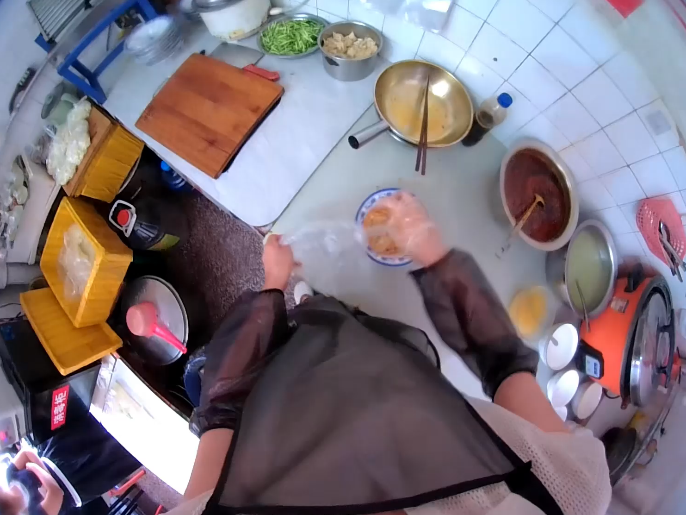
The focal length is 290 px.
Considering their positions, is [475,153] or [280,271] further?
[475,153]

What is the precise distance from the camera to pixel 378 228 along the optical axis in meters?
0.60

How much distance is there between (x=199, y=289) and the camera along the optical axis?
137.1 cm

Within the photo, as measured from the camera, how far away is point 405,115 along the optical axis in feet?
2.05

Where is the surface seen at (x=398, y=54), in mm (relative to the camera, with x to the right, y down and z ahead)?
(146, -541, 607)

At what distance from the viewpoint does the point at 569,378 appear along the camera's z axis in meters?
0.59

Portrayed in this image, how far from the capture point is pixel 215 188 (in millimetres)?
632

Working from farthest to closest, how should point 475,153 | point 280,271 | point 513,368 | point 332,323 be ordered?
1. point 475,153
2. point 280,271
3. point 332,323
4. point 513,368

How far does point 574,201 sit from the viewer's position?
53.5 centimetres

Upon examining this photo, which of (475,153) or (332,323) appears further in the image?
(475,153)

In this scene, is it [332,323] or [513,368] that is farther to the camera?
[332,323]

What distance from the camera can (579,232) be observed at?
551 mm

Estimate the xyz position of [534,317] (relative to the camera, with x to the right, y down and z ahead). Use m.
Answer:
(0.531, 0.166, 0.645)

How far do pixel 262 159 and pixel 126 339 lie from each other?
1171 mm

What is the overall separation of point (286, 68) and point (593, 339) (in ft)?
3.74

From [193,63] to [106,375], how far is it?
3.979 ft

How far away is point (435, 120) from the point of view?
0.62 m

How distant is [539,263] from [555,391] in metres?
0.40

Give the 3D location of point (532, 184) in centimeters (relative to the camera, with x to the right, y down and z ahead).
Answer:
(46.5, -18.1, 57.0)

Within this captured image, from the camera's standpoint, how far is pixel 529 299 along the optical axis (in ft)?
2.11

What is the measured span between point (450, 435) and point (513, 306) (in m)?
0.58

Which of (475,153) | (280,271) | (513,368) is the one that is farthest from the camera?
(475,153)

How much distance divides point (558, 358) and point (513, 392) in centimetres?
49.4
